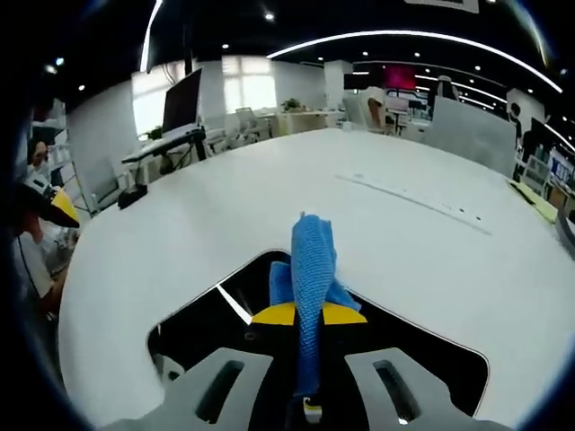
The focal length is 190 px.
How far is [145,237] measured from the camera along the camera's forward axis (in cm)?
22.1

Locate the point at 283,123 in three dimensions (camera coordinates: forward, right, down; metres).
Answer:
(3.443, -0.284, -1.933)

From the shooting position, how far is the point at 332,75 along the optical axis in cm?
454.6

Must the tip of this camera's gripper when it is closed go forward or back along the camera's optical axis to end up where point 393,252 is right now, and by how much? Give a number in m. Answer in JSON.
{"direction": "forward", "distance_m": 0.044}

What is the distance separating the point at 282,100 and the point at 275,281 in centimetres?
583.2

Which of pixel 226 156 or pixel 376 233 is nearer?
pixel 376 233

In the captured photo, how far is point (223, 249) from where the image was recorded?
195mm

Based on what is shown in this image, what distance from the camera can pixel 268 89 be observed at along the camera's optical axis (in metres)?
4.351

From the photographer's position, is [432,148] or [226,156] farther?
[432,148]

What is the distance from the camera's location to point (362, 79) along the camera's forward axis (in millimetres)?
2647

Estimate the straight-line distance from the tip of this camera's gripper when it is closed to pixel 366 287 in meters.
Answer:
0.048

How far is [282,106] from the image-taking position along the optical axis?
365.0 centimetres

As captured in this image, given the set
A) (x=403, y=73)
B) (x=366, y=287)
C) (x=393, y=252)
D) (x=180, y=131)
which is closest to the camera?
(x=366, y=287)

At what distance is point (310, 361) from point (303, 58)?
6.639m

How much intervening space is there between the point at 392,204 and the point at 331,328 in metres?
0.225

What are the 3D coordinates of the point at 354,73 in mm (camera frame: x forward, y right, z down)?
(4550, 1826, -4733)

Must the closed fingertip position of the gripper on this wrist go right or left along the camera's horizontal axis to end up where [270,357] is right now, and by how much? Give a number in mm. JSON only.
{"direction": "left", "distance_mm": 21}

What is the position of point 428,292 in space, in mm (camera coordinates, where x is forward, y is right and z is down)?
(127, 113, 63)

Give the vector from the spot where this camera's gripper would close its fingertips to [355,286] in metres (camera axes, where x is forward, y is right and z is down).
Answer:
(0.017, 0.036, 0.000)

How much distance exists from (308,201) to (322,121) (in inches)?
158.09

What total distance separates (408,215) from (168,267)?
0.303m

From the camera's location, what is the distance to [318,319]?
8.7cm

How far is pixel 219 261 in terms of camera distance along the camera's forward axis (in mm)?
180

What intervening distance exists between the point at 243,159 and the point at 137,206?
0.316m

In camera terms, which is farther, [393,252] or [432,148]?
[432,148]

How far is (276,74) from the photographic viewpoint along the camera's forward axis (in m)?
4.299

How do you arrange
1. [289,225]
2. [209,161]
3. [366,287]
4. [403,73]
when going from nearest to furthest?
[366,287] < [289,225] < [209,161] < [403,73]
